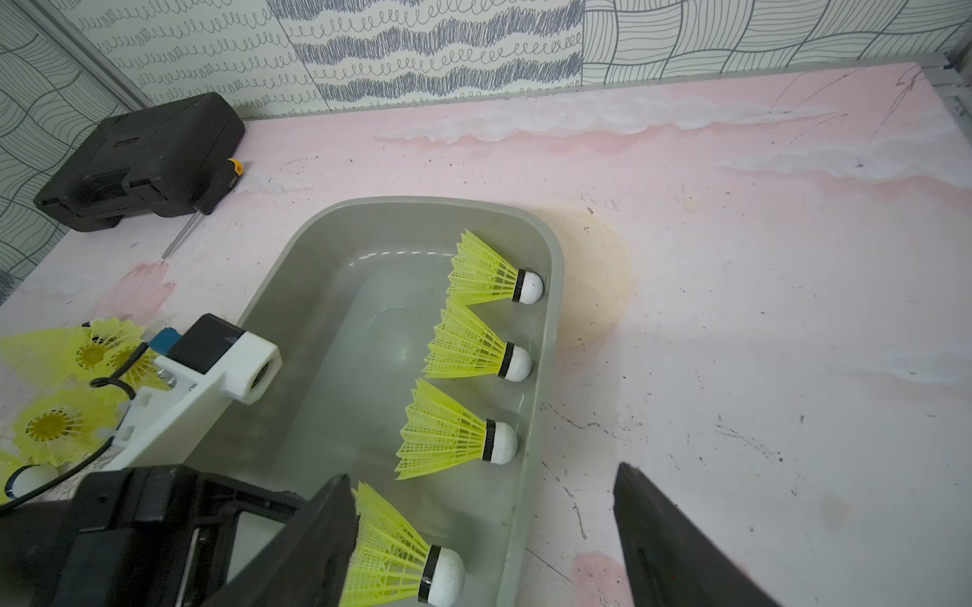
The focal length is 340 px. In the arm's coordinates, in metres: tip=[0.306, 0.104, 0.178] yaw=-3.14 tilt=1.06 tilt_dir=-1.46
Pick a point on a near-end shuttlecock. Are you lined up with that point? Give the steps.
Near-end shuttlecock: at (484, 279)
Going straight down, the gripper lands at: (519, 513)
Error right in the picture ≈ -0.022 m
Error up in the picture ≈ 0.156 m
Picture right, in the arm's axes = (cos(yaw), sin(yaw)) = (cos(-3.14), sin(-3.14)) = (-1.000, -0.002)
Picture up, in the arm's axes = (-sin(yaw), cos(yaw)) = (0.002, -1.000)
Move = error right · picture right + error up · picture up = -0.022 · (-1.000, -0.002) + 0.156 · (0.002, -1.000) = (0.022, -0.156) m
New position = tip + move = (0.306, 0.104) + (0.022, -0.156) = (0.328, -0.052) m
Length of the move = √(0.022² + (-0.156)²) = 0.158 m
Lined up (within 0.02 m)? 0.158 ≥ 0.02, so no
